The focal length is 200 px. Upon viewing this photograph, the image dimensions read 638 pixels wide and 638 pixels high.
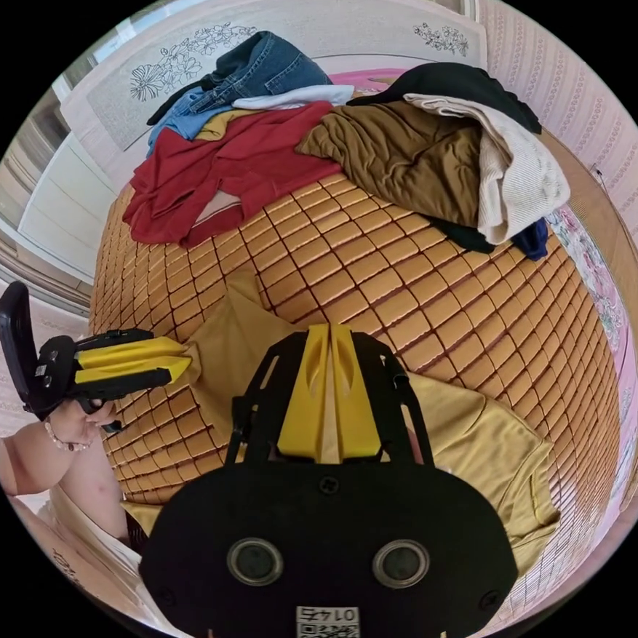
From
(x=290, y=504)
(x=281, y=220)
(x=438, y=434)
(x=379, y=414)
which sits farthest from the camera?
(x=281, y=220)

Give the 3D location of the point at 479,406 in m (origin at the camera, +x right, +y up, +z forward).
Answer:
(0.126, -0.068, 0.120)

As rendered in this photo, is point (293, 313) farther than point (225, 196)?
No

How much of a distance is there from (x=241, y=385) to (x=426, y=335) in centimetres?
15.8

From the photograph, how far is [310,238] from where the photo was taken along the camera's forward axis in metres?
0.188

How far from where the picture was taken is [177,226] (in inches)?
8.55

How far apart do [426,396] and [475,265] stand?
0.134 metres

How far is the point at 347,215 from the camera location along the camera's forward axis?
0.191 m

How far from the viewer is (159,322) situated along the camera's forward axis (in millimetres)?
191

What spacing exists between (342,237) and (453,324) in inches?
4.99

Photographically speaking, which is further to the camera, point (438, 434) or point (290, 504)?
point (438, 434)

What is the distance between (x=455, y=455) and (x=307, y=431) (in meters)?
0.148

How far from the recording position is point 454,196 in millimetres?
138

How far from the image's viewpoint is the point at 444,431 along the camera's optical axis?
127mm

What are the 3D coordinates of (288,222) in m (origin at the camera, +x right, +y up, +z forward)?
(-0.033, 0.101, 0.199)

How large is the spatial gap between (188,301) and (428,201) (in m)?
0.262

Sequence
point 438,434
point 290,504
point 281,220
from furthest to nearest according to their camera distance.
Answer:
point 281,220
point 438,434
point 290,504

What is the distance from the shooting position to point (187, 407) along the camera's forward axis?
0.523ft

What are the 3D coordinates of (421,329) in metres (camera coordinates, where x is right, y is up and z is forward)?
(0.082, -0.008, 0.151)

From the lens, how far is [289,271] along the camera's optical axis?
18.2cm

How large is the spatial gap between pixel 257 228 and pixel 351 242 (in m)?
0.103

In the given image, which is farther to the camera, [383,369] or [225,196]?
[225,196]

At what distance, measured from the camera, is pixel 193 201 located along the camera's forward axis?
222 millimetres
